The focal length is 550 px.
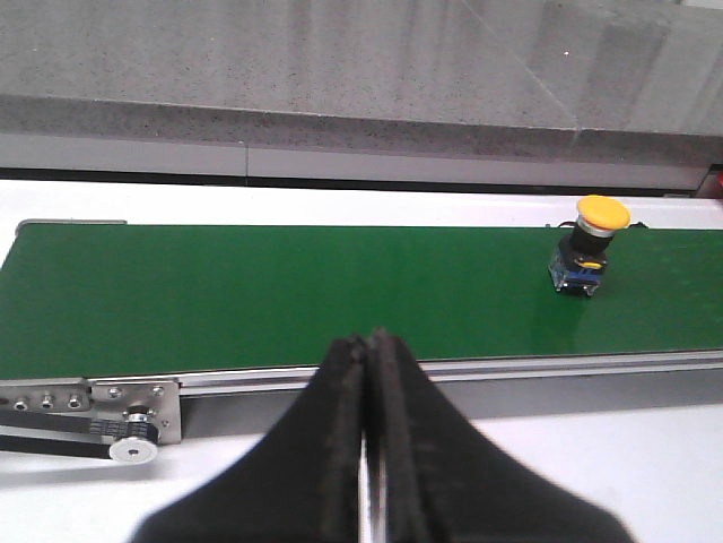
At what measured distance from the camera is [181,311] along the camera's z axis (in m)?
0.38

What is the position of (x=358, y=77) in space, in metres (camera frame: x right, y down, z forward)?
(-0.005, -0.205, 0.675)

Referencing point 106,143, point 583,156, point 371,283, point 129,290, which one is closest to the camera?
point 129,290

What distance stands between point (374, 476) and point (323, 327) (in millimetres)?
293

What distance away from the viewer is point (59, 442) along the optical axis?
335 millimetres

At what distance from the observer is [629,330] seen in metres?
0.42

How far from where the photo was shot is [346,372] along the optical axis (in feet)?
0.32

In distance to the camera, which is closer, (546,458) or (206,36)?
(546,458)

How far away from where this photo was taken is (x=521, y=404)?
1.452 feet

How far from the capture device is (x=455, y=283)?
439 mm

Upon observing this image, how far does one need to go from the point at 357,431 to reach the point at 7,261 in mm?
402

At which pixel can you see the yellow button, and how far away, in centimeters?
(588,242), 41.2 centimeters

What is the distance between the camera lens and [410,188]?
2.206 feet

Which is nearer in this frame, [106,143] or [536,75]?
[106,143]

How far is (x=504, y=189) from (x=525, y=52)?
0.27 metres

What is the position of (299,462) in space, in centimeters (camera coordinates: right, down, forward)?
(-0.8, 2.7, 7.0)

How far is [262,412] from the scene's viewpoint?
0.41 meters

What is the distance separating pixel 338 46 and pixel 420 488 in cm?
74.4
